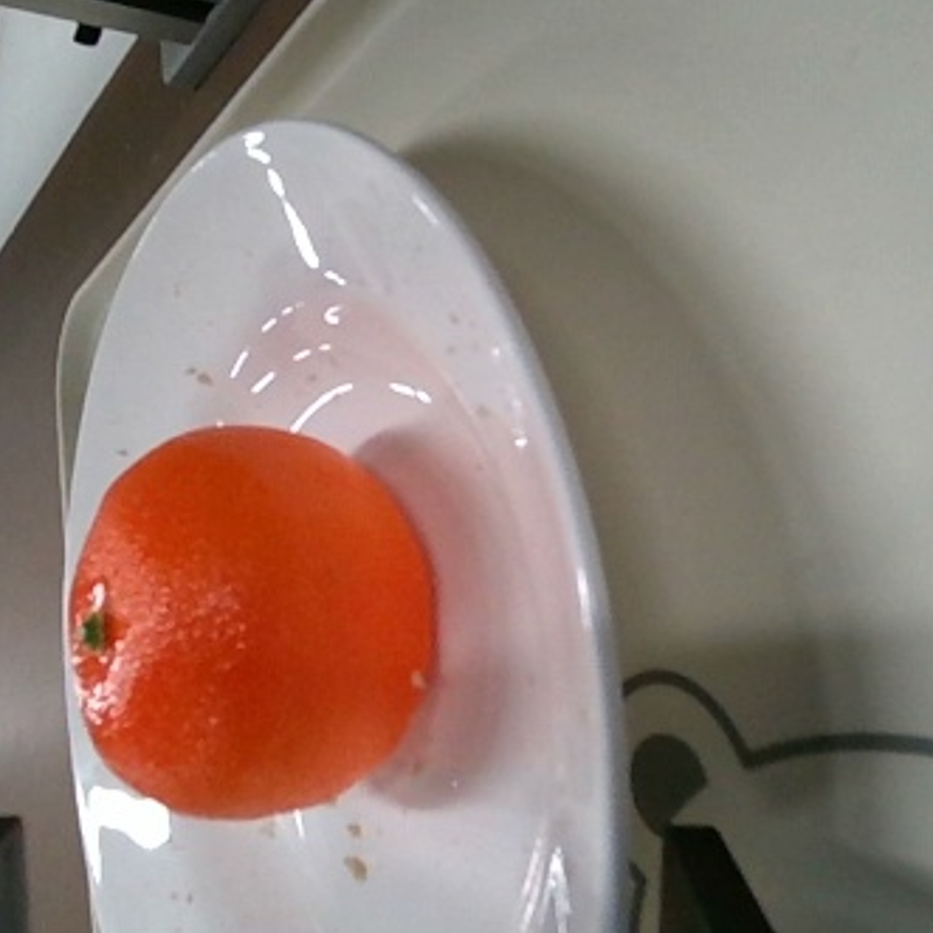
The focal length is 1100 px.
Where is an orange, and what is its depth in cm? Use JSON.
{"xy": [255, 618], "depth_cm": 18.0}
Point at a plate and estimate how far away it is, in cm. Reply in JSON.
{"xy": [573, 618], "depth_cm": 14.0}
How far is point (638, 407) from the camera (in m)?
0.176
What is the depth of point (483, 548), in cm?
20.3
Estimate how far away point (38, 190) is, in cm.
50.3
